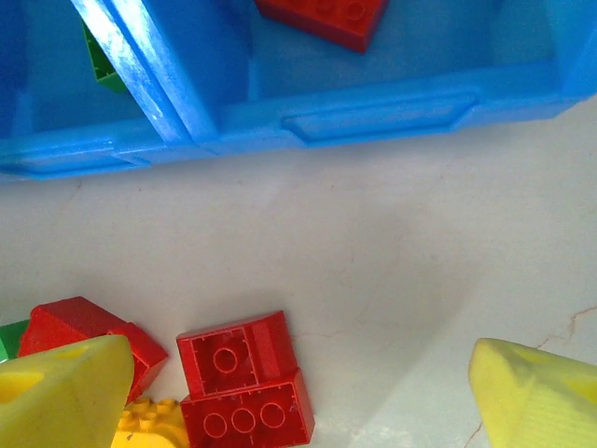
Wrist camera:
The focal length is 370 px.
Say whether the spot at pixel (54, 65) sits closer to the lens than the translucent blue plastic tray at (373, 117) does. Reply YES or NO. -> NO
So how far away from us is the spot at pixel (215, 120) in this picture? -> The camera sees the spot at pixel (215, 120) at a depth of 14.9 cm.
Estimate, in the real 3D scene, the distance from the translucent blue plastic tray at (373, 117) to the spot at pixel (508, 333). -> The distance from the translucent blue plastic tray at (373, 117) to the spot at pixel (508, 333) is 12.7 cm.
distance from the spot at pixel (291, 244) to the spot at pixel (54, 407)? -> The distance separating the spot at pixel (291, 244) and the spot at pixel (54, 407) is roughly 14.5 cm.
